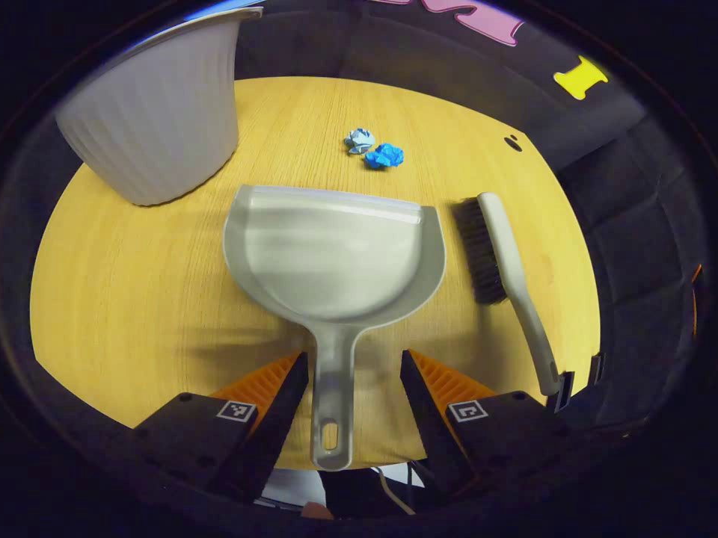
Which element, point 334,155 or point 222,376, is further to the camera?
point 334,155

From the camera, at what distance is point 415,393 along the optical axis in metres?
0.110

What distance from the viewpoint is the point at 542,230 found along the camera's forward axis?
322mm

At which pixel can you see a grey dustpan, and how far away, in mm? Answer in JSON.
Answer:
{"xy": [333, 246], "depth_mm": 227}

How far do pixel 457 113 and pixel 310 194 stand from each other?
46.1 cm

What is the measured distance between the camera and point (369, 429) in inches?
7.15

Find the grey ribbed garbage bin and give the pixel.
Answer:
(159, 112)

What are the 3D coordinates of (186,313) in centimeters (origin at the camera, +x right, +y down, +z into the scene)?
(-16.5, 4.8, 18.2)

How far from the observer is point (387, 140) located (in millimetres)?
307

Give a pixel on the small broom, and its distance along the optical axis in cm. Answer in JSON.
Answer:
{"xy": [504, 254], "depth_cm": 21.7}

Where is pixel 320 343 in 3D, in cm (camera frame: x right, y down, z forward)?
(-2.4, 5.3, 14.3)

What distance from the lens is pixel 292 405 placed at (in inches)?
4.18

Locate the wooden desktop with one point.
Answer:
(119, 285)

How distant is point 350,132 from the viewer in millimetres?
271

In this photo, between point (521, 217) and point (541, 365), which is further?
point (521, 217)

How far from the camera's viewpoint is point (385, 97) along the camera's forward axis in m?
0.363

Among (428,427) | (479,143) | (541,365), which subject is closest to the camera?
(428,427)

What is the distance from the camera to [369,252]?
23.2cm

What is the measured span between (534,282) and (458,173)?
21.4cm

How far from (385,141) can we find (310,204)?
0.187 meters

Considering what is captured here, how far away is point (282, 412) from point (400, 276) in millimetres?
175
